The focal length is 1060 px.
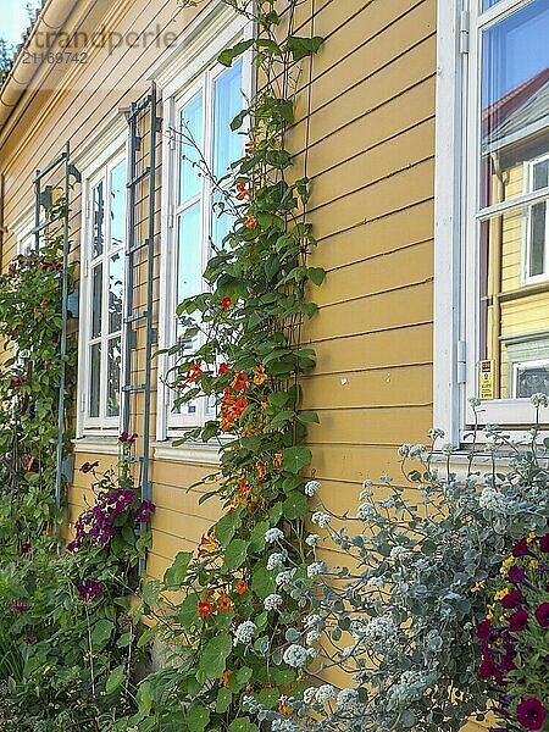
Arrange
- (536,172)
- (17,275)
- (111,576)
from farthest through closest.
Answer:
(17,275) > (111,576) > (536,172)

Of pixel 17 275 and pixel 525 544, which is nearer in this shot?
pixel 525 544

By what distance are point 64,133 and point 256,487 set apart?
5283 mm

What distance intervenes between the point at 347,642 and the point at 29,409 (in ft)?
16.5

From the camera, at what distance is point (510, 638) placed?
1.97 metres

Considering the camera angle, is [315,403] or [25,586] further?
[25,586]

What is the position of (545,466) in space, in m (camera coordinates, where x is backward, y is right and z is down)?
(-2.41, 0.62, 0.23)

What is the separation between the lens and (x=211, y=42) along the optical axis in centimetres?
491

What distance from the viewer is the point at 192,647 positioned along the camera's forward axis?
4113 mm

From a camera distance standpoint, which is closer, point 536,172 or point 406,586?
point 406,586

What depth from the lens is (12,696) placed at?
504 cm

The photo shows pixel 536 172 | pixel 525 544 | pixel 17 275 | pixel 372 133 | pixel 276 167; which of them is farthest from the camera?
pixel 17 275

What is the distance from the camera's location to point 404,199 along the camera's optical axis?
315 centimetres

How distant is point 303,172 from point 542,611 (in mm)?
2346

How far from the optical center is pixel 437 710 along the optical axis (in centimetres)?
223

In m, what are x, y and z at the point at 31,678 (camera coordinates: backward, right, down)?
(-5.14, -1.18, 1.52)

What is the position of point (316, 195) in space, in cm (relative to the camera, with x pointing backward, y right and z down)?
(-376, 15, -60)

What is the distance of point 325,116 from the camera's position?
3.73m

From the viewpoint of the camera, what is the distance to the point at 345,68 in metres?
3.59

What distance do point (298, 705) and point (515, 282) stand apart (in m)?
1.15

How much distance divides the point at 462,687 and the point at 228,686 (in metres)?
1.67

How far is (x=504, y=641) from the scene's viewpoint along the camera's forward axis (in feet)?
6.54

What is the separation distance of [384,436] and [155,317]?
2.65 metres
